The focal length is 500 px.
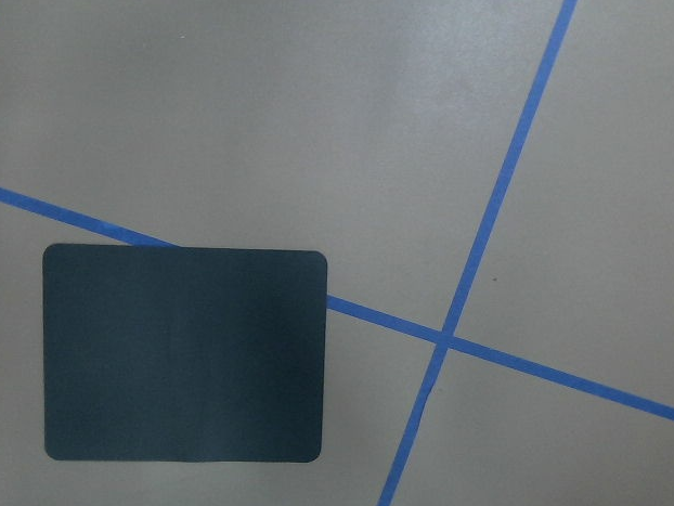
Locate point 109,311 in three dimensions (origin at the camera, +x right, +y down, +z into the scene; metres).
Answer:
(-0.170, 0.044, 0.372)

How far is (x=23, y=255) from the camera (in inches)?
14.40

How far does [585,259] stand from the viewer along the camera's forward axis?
0.392m

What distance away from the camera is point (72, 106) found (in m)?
0.360

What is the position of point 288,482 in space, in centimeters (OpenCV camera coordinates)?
(-3.8, 18.1, 39.2)

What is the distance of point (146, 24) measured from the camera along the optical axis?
0.358 meters

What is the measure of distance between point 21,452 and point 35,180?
0.206 metres

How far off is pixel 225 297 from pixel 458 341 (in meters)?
0.183

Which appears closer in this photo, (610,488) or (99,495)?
(99,495)

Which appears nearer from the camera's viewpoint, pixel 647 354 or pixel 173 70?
pixel 173 70

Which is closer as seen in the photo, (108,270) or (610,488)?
(108,270)

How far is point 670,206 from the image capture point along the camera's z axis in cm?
39.3

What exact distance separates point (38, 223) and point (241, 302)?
159mm

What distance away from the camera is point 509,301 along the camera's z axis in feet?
1.284

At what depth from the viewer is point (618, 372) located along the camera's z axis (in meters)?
0.401

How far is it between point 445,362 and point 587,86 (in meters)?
0.238

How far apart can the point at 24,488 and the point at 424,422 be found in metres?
0.312

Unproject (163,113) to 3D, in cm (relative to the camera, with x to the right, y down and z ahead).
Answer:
(-12.7, -10.2, 36.4)

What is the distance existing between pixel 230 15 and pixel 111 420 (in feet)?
1.033

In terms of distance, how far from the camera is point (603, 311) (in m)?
0.396

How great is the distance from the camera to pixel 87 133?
1.188ft
